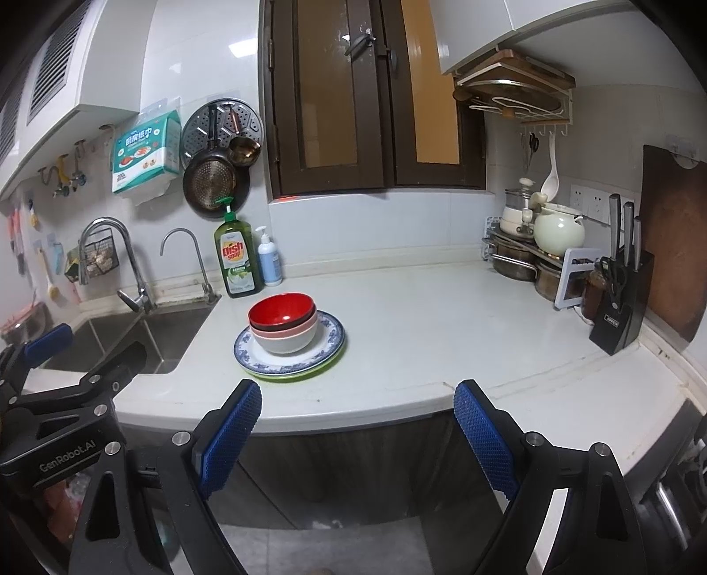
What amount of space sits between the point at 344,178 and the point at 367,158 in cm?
9.6

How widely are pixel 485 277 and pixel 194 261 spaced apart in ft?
3.13

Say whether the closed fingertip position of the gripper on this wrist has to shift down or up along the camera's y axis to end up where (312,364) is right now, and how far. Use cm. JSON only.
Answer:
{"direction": "down", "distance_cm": 6.3}

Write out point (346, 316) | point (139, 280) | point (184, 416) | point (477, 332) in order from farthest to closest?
1. point (139, 280)
2. point (346, 316)
3. point (477, 332)
4. point (184, 416)

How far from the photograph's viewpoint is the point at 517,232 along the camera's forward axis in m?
0.71

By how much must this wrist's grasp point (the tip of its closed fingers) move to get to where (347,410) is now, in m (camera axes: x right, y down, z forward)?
(-0.015, 0.121, 0.253)

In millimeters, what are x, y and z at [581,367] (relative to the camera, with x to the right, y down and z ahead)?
(436, 123, 387)

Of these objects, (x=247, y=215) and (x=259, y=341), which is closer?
(x=259, y=341)

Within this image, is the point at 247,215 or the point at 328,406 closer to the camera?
the point at 328,406

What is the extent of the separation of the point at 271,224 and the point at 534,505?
866 millimetres

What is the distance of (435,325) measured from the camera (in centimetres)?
56.9

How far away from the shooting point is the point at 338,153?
0.76 metres

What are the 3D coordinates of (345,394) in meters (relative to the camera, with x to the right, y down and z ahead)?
(-0.019, 0.142, 0.412)

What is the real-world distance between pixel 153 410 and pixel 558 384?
0.72 m

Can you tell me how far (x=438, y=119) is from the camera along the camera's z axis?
2.488ft

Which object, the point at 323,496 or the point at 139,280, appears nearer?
the point at 323,496

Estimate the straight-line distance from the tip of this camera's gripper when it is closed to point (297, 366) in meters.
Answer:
0.33

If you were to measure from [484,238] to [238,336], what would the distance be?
82.7 centimetres

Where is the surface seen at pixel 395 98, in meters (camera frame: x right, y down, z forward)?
(0.124, -0.670, 0.696)

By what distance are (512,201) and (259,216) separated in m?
0.80

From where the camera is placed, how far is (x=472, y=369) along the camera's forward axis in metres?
0.43

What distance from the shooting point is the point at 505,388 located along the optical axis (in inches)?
15.17

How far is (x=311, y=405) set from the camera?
0.39 metres

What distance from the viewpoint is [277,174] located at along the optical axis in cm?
78.2

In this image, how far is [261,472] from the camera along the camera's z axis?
18.27 inches

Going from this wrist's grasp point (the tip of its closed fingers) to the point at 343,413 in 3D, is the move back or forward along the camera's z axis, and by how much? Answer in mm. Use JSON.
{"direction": "forward", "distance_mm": 252}

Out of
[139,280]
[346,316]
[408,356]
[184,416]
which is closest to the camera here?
[184,416]
